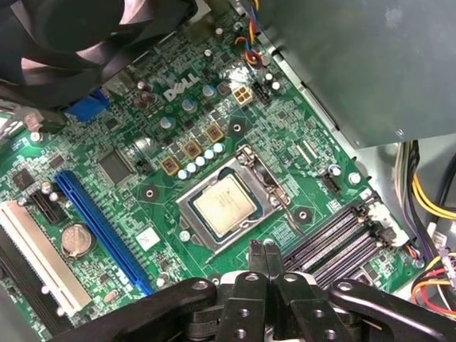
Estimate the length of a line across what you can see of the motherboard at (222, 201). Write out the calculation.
Physical size: about 24.5 cm
Edge pixels: (32, 327), (330, 131)
Size in the image = sqrt((330 - 32)^2 + (327 - 131)^2) = 357 px
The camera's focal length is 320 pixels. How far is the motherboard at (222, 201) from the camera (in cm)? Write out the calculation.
Depth = focal length * physical size / size in the image = 320 * 24.5 / 357 = 22.0 cm
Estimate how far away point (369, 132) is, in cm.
18.4
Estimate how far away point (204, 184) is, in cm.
21.4
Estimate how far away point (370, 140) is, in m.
0.19
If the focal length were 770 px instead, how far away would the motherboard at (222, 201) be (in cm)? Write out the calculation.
Depth = focal length * physical size / size in the image = 770 * 24.5 / 357 = 52.8 cm
